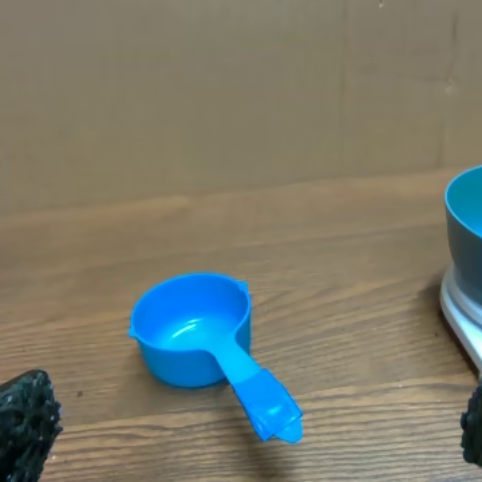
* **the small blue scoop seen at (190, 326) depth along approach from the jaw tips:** 22 centimetres
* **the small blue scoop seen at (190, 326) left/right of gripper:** left
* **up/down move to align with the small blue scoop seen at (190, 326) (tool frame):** down: 14 centimetres
